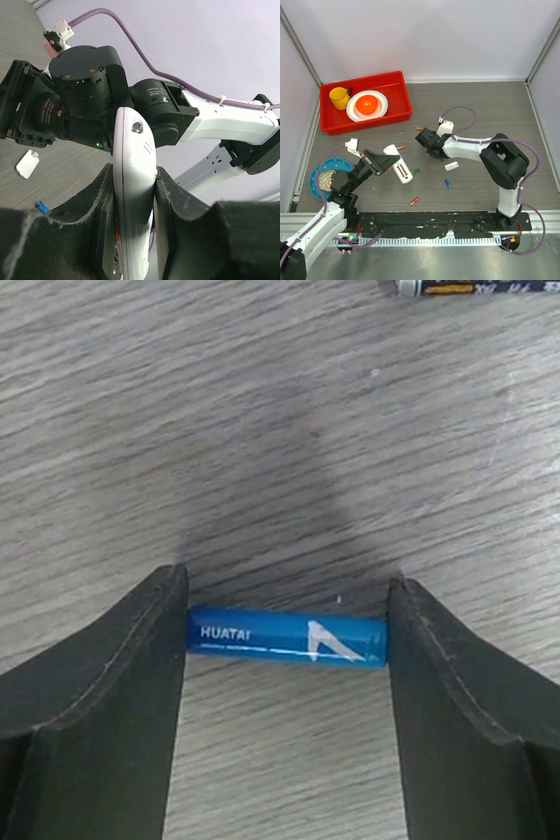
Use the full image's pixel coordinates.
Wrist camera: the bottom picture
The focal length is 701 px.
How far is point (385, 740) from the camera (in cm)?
15.7
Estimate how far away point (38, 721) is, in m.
0.07
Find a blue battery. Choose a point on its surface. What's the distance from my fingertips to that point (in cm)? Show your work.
Where the fingertips would meet: at (287, 593), depth ≈ 14.9 cm
Blue battery: at (288, 637), depth ≈ 14.6 cm
Ahead = object depth - fingertip depth = 14.6 - 14.9 = -0.3 cm
Right of the fingertips ≈ 0.0 cm
Down from the fingertips ≈ 0.9 cm
Straight-line distance = sqrt(ahead^2 + right^2 + down^2) = sqrt((-0.3)^2 + 0.0^2 + 0.9^2) = 0.9 cm
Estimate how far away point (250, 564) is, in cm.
15.1
